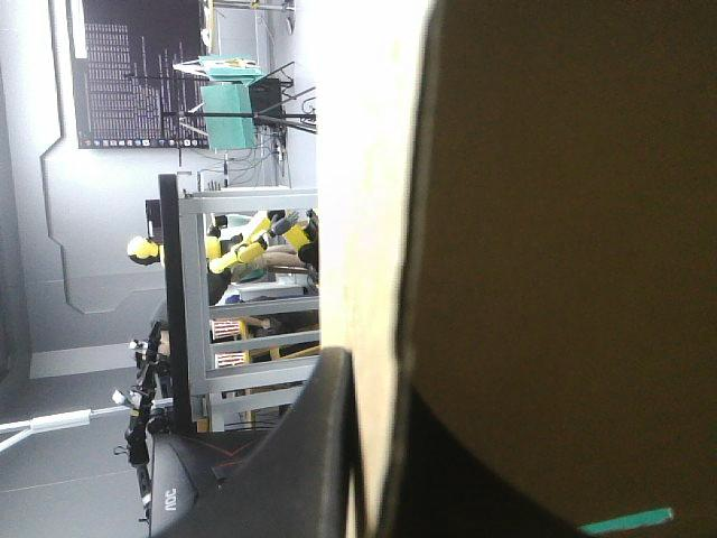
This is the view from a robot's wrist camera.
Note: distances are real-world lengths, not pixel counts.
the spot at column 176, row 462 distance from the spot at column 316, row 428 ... 151.7 cm
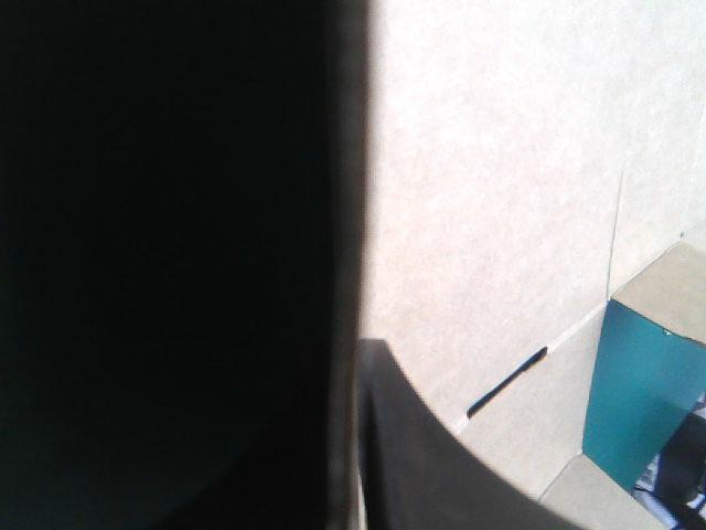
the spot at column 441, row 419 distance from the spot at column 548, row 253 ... 8.5 cm
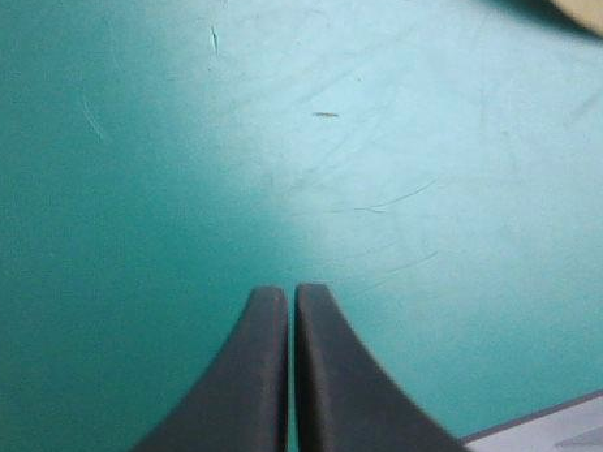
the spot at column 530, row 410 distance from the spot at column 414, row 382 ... 4.4 cm
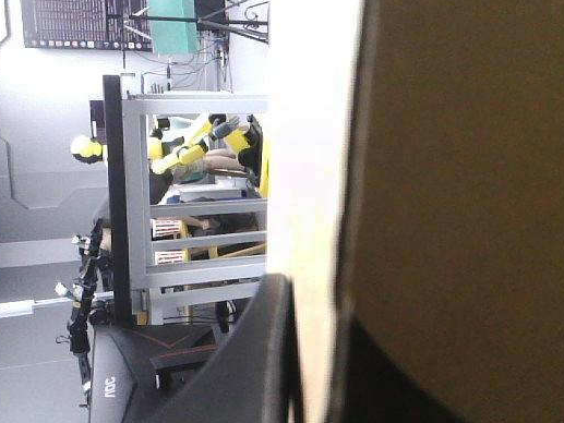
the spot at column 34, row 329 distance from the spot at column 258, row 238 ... 229.8 cm
